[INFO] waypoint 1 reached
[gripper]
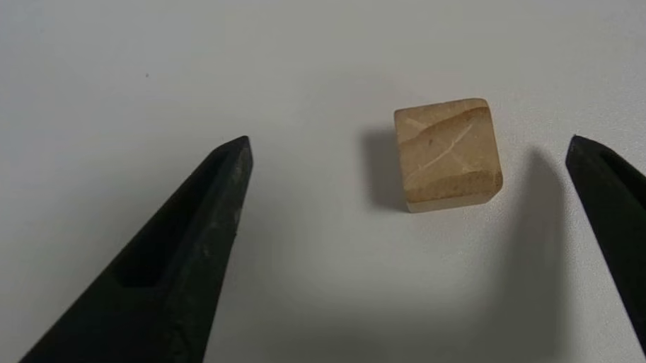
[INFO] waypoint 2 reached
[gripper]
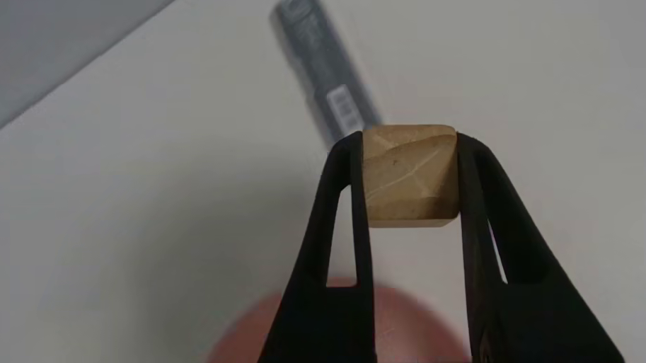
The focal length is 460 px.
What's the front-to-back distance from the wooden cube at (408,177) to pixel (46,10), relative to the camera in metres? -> 0.239 metres
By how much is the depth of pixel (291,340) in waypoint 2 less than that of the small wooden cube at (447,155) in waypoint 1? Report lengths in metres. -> 0.047 metres
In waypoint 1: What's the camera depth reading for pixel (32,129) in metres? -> 0.176 metres
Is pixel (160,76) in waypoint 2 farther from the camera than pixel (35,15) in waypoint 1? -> yes
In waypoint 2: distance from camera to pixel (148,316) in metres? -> 0.338 metres
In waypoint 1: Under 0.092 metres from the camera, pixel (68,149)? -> no
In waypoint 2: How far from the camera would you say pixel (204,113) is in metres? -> 0.353 metres
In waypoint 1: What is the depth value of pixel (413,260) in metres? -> 0.137 metres
